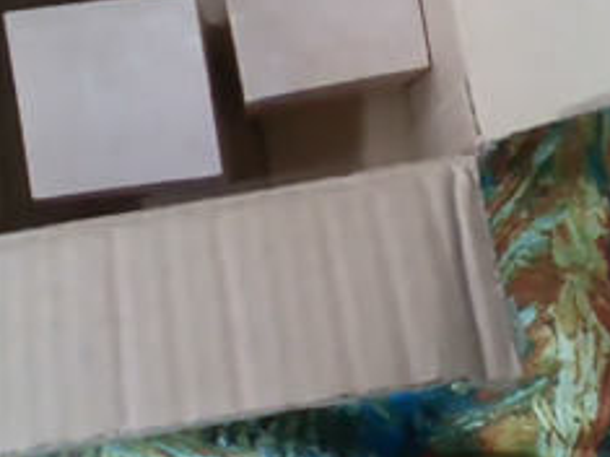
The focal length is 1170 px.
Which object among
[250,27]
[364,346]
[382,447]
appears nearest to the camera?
[364,346]

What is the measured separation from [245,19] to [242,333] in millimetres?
127

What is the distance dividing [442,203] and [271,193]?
42mm

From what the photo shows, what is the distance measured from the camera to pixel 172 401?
26.1 centimetres

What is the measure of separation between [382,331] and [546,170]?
0.178m

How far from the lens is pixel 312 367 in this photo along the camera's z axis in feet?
0.863

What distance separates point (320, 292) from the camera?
0.272 metres

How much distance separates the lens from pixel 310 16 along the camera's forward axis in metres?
0.360

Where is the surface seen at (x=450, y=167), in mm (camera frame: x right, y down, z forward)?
(35, -15, 285)

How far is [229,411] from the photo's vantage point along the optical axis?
259mm

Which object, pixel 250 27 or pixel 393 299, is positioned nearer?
pixel 393 299

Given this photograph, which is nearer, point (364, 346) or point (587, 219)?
point (364, 346)

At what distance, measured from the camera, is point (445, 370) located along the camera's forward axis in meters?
0.260

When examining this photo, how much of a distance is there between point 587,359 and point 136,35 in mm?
195

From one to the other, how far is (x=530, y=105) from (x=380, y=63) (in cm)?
9.2

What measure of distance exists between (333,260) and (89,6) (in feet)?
0.449

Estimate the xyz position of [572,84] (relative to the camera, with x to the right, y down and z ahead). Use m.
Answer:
(0.061, -0.033, 0.267)

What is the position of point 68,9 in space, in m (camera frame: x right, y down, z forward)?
(-0.073, -0.067, 0.362)

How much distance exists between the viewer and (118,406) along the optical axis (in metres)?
0.261

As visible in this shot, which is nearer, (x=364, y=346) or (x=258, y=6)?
(x=364, y=346)

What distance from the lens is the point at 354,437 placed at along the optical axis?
16.28 inches

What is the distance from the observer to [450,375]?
259 mm

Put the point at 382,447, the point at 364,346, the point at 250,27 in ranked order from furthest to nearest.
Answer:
the point at 382,447
the point at 250,27
the point at 364,346
